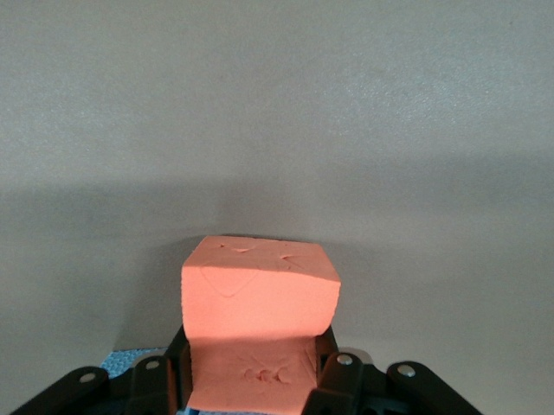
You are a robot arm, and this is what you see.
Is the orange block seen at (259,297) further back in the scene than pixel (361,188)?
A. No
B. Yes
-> A
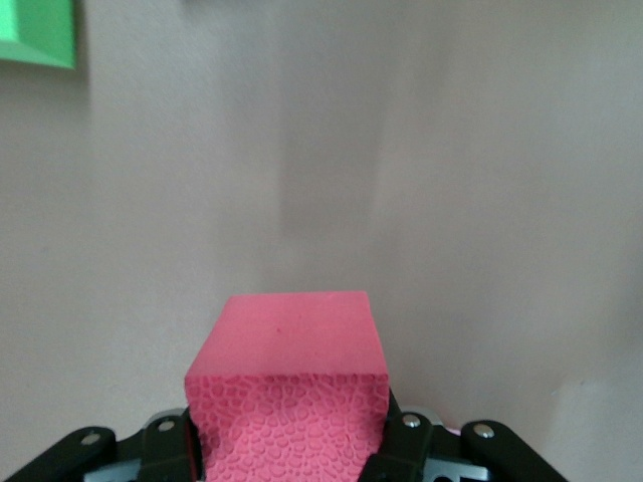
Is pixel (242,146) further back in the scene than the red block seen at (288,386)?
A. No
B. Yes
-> B
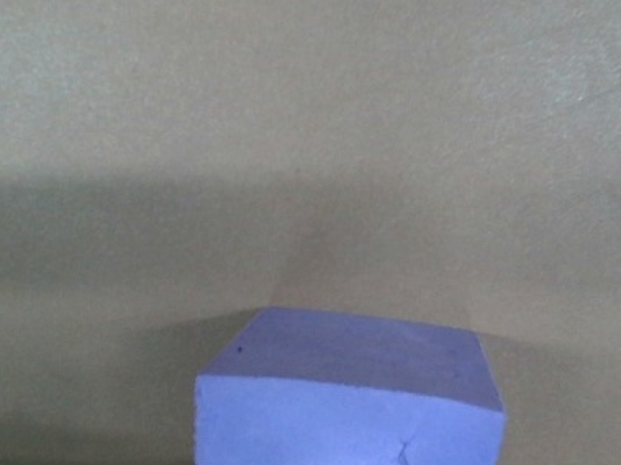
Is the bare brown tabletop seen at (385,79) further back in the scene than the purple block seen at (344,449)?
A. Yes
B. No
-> A
